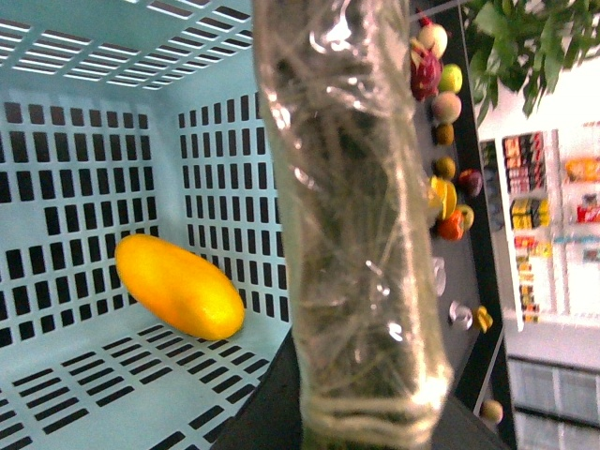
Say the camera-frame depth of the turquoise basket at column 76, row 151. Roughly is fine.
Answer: 0.30 meters
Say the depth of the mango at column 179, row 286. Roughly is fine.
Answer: 0.30 meters
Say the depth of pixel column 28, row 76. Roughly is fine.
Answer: 0.27 meters
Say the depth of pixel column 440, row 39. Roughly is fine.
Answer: 0.94 meters
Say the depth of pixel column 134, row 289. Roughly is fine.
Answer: 0.31 meters
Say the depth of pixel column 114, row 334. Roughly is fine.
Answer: 0.32 meters
